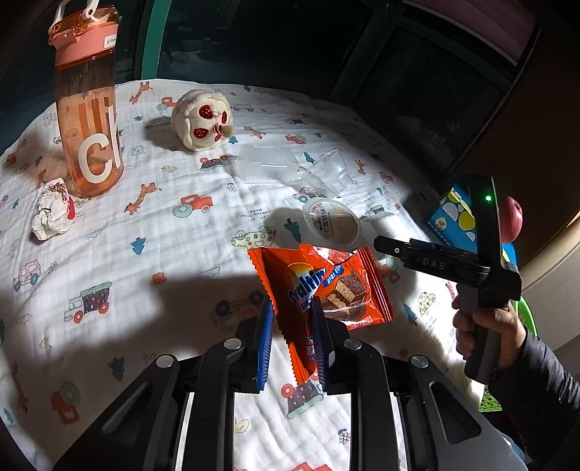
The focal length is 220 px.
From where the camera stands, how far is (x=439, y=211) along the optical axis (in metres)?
0.332

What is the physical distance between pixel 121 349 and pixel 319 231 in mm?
209

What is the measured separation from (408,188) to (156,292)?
1.593 feet

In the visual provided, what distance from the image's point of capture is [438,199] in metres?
0.467

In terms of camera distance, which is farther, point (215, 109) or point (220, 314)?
point (215, 109)

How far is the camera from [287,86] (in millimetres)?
511

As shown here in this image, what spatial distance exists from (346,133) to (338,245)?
0.395m

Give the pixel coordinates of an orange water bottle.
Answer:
(87, 109)

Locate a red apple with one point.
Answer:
[511, 217]

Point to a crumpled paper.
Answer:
[51,210]

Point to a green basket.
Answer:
[526,319]

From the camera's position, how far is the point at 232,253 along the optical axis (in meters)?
0.205

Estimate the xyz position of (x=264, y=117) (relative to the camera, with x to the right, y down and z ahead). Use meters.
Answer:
(-0.051, -0.266, 0.406)

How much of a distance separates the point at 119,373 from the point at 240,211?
0.199m

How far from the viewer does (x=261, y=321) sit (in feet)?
0.313

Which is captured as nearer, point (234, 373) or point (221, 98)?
point (234, 373)

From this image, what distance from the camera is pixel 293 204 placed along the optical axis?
0.272m

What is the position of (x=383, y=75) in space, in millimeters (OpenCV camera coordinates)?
(310, -564, 524)

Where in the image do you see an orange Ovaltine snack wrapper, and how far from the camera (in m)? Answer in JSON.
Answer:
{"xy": [326, 286], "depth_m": 0.136}

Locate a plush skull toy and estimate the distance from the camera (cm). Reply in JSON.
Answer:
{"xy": [203, 120], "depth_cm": 23.0}

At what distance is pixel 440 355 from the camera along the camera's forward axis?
8.14 inches

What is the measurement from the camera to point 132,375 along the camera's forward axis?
4.48 inches

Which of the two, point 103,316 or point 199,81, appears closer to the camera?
point 103,316
